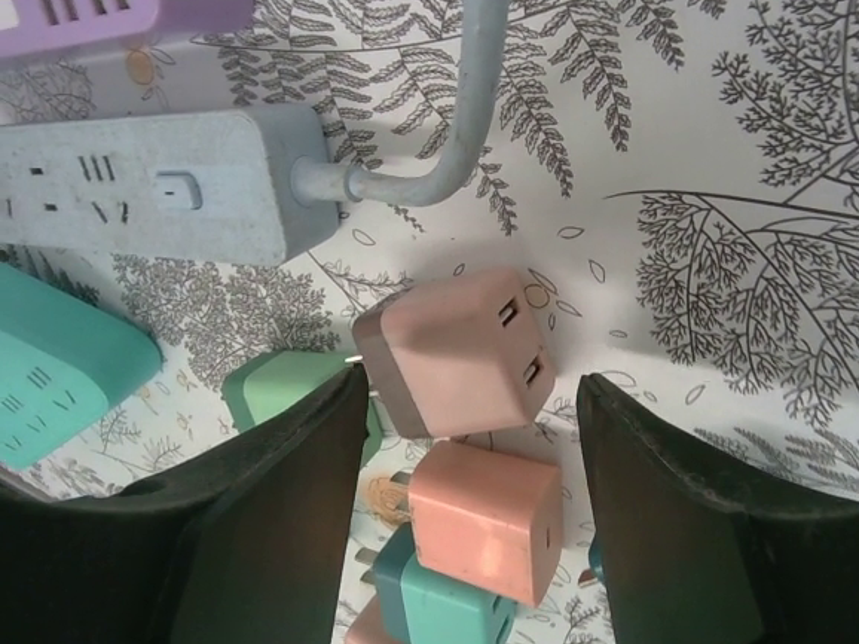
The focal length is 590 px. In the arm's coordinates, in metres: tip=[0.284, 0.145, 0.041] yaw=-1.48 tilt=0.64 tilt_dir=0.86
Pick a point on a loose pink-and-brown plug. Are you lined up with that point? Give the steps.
Loose pink-and-brown plug: pixel (454, 354)
Going straight down, the gripper lands at: (476, 379)
Error right in the image ~ -0.007 m
Error up in the image ~ 0.006 m
Image right, in the arm's axes = (cos(yaw), sin(yaw)) = (cos(-1.48), sin(-1.48)) = (0.091, -0.996)
Image up, in the arm's axes = (-sin(yaw), cos(yaw)) = (0.996, 0.091)
Move = error right * image right + error up * image up = -0.007 * (0.091, -0.996) + 0.006 * (0.996, 0.091) = (0.005, 0.008) m
New position = tip + move = (0.284, 0.145) + (0.005, 0.008) = (0.289, 0.153) m
Distance to move = sqrt(0.005**2 + 0.008**2) = 0.009 m
Lined up (within 0.02 m)? 0.009 < 0.02, so yes
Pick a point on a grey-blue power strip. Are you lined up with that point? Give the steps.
Grey-blue power strip: pixel (155, 180)
Going straight down, the gripper lands at: (476, 379)
Error right in the image ~ -0.103 m
Error up in the image ~ 0.042 m
Image right, in the arm's axes = (cos(yaw), sin(yaw)) = (cos(-1.48), sin(-1.48)) = (0.091, -0.996)
Image up, in the arm's axes = (-sin(yaw), cos(yaw)) = (0.996, 0.091)
Move = error right * image right + error up * image up = -0.103 * (0.091, -0.996) + 0.042 * (0.996, 0.091) = (0.032, 0.106) m
New position = tip + move = (0.284, 0.145) + (0.032, 0.106) = (0.316, 0.251) m
Distance to move = sqrt(0.032**2 + 0.106**2) = 0.111 m
Lined up (within 0.02 m)? 0.111 >= 0.02, so no
